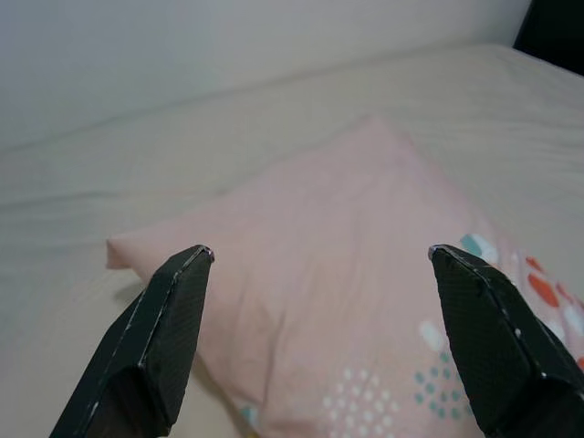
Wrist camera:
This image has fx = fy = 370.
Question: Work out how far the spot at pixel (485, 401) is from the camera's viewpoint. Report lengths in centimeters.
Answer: 8.0 cm

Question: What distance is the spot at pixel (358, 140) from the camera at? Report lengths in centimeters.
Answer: 46.3 cm

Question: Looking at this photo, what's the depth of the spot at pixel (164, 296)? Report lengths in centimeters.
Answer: 7.9 cm

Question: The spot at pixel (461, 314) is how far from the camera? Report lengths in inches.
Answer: 3.7 in

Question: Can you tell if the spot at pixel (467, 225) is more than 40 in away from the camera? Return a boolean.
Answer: false

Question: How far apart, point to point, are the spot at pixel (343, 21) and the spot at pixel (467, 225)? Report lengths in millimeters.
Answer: 705 mm

